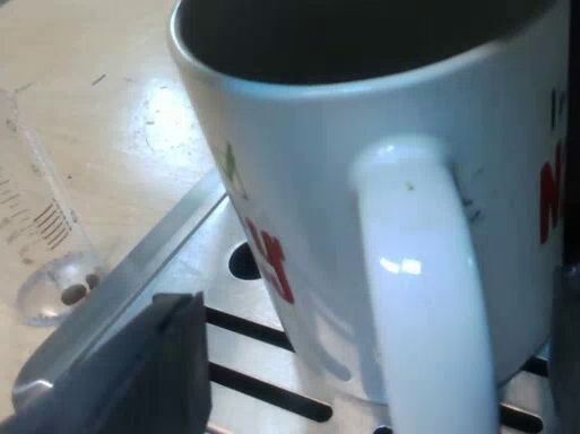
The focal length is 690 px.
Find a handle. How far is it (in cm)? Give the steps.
Location: (424, 276)
Edge pixels: (370, 297), (479, 280)
Apparent span = √((479 - 370)² + (297 - 280)²) = 110 px
Actual span ≈ 1.5 cm
Distance = focal length · actual span / apparent span = 690 · 1.5 / 110 = 9.4 cm
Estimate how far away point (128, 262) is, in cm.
23.3
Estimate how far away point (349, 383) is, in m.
0.170
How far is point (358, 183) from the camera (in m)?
0.115
